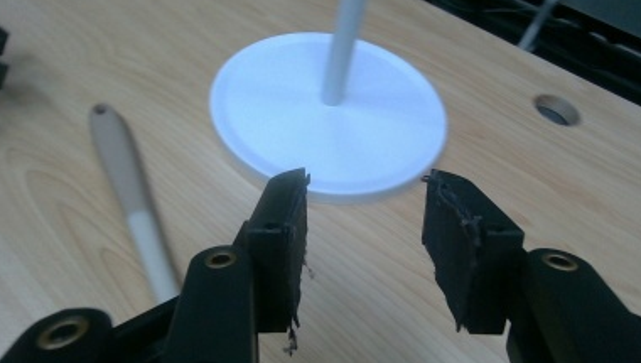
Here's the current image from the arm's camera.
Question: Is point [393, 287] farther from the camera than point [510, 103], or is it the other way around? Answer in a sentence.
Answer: Looking at point [393, 287] and point [510, 103], the one further back is point [510, 103].

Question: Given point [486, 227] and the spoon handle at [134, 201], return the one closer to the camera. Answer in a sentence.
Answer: Comparing point [486, 227] and the spoon handle at [134, 201], the smaller distance from the camera belongs to point [486, 227].

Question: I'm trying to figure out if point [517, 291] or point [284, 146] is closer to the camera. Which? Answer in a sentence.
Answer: Of point [517, 291] and point [284, 146], nearest the camera position is point [517, 291].

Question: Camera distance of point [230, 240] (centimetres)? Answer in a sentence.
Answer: In camera coordinates, point [230, 240] has a depth of 24.8cm.

